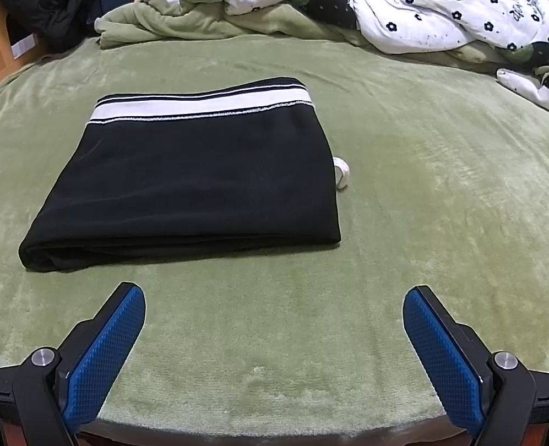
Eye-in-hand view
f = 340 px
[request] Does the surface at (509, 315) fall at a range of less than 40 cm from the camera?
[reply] yes
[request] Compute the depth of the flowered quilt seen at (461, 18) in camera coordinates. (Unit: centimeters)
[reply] 63.2
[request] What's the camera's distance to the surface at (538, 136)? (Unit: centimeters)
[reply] 49.8
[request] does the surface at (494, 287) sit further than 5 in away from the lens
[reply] yes
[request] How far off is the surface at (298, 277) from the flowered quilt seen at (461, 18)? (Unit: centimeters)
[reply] 77.1
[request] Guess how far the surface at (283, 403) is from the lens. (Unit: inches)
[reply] 9.4
